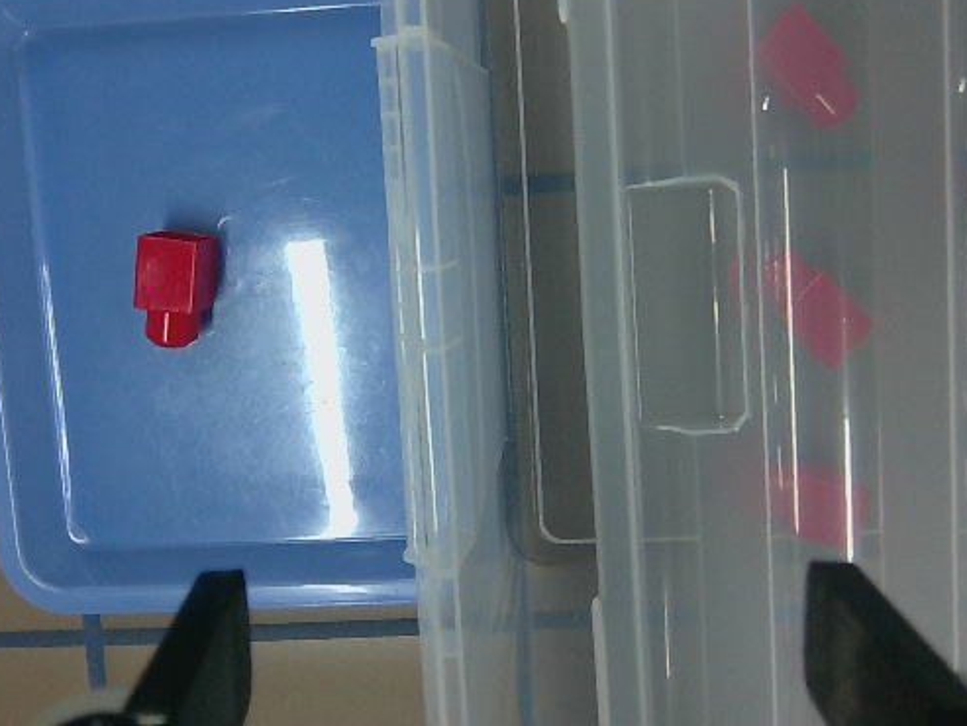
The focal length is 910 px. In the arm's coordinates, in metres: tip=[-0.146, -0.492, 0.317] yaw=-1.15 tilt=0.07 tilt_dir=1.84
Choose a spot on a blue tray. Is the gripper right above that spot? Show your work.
Blue tray: at (195, 93)
Where the gripper would land: (516, 310)
Offset right in the picture ≈ -0.169 m
Offset up in the picture ≈ 0.114 m
Picture right, in the arm's axes = (cos(yaw), sin(yaw)) = (cos(-1.15), sin(-1.15)) = (0.408, -0.913)
Picture up, in the arm's axes = (-sin(yaw), cos(yaw)) = (0.913, 0.408)
Move = offset right × picture right + offset up × picture up = -0.169 × (0.408, -0.913) + 0.114 × (0.913, 0.408) = (0.035, 0.201) m
Goal = tip + move = (-0.146, -0.492) + (0.035, 0.201) = (-0.111, -0.291) m
Distance to move = √(0.035² + 0.201²) = 0.204 m
Lined up (within 0.02 m)? 0.204 ≥ 0.02, so no
